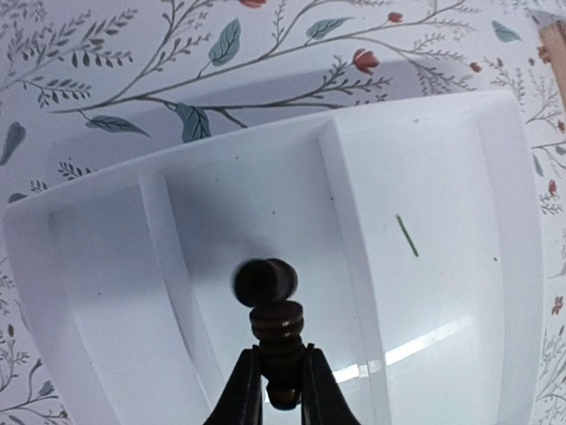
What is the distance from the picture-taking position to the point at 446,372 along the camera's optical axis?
0.493 feet

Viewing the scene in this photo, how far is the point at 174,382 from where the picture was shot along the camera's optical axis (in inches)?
5.55

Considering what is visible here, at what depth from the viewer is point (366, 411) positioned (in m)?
0.148

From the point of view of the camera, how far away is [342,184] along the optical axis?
14.5cm

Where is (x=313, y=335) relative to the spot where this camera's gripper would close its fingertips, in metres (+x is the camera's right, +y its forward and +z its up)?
(0.017, 0.051, -0.013)

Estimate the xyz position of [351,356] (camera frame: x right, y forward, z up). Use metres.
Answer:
(0.038, 0.146, -0.080)

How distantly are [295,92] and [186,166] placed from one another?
66mm

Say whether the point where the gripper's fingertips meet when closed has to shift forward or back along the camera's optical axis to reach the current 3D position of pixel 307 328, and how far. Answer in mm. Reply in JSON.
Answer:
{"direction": "forward", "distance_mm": 51}

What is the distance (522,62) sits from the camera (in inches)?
6.10

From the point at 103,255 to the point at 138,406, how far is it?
9.4 centimetres

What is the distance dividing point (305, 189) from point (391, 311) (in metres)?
0.079

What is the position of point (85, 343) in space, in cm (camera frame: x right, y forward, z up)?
(-11.3, 13.8, -7.9)

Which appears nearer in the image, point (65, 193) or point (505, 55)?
point (65, 193)

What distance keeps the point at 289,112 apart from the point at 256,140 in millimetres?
30

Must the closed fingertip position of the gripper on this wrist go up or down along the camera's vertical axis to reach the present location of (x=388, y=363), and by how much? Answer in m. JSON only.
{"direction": "down", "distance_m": 0.036}

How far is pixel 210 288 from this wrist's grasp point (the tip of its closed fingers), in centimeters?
6.1

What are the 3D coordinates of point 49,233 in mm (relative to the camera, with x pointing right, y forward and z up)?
(-132, 137, -14)

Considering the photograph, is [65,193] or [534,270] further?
[534,270]

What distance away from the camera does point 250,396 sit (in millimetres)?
65

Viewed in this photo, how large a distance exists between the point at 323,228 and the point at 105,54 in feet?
0.516

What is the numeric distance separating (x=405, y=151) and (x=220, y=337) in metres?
0.135

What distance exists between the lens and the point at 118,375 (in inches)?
5.47

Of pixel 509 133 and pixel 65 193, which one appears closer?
pixel 65 193

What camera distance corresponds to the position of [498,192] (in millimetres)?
153

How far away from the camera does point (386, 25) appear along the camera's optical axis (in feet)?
0.487
